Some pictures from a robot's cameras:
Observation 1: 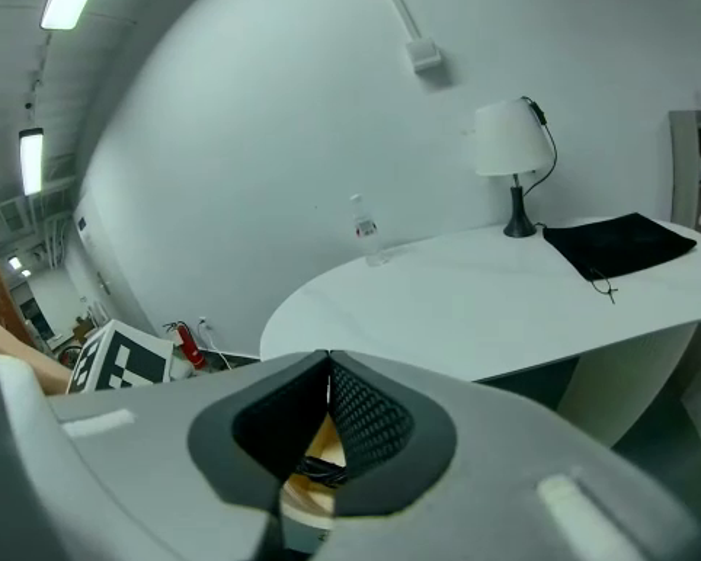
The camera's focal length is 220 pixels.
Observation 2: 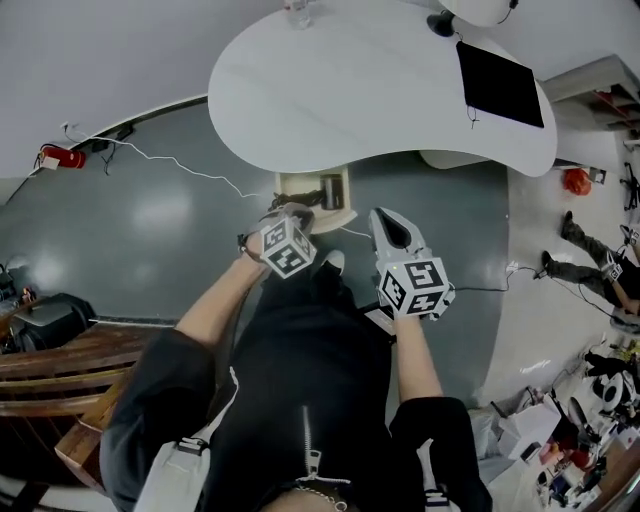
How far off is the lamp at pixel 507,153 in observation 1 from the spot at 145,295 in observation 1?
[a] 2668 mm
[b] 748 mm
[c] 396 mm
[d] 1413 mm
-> [a] 2668 mm
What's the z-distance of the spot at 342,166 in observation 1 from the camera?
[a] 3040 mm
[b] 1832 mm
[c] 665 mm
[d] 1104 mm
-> [c] 665 mm
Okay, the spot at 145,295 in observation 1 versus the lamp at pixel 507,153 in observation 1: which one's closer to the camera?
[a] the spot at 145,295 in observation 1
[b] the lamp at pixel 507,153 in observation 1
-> [b] the lamp at pixel 507,153 in observation 1
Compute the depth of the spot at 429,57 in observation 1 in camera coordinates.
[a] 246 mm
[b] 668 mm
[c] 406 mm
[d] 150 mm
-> [c] 406 mm
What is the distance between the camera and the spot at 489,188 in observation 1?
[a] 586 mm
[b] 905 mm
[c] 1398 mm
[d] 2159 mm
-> [a] 586 mm
